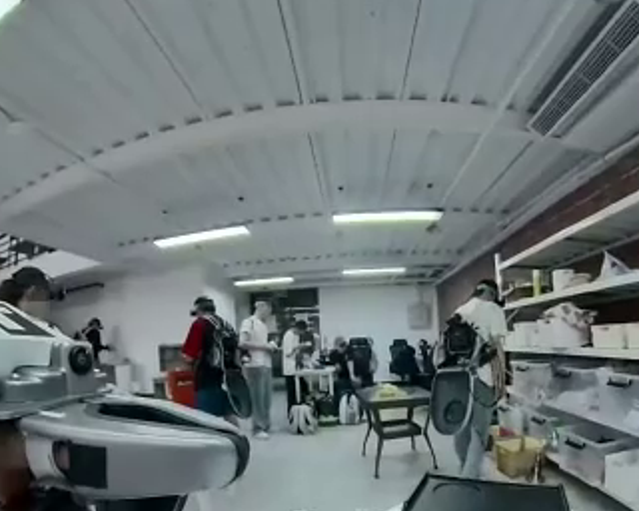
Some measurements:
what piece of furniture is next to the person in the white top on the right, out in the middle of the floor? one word table
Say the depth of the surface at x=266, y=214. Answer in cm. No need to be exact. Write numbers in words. four hundred twenty-eight centimetres
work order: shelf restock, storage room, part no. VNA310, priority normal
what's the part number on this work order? it's VNA310
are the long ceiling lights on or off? the ceiling lights are on.
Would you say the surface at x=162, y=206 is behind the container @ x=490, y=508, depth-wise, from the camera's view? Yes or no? yes
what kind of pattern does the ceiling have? long ridges and panel lines
